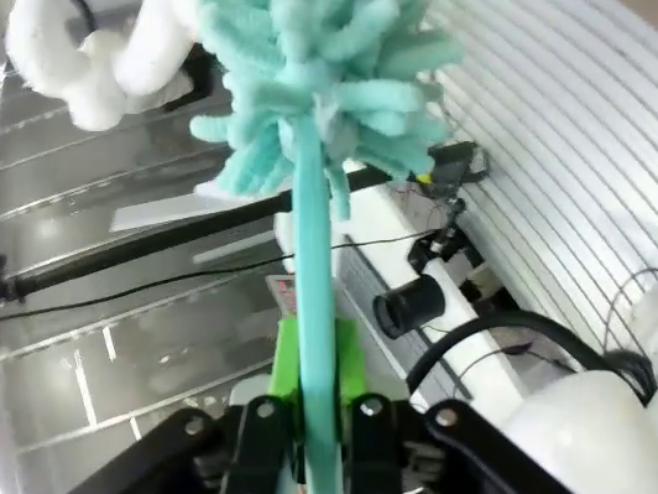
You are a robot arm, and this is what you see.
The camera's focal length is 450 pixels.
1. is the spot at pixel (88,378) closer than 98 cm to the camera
No
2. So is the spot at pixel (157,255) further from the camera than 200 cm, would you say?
Yes
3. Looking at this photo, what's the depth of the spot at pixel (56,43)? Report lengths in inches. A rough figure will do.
About 24 in
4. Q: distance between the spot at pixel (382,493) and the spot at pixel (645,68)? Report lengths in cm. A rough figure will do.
About 53 cm
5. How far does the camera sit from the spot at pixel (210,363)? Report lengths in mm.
About 2632 mm
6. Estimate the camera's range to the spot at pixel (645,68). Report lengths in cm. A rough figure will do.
About 39 cm
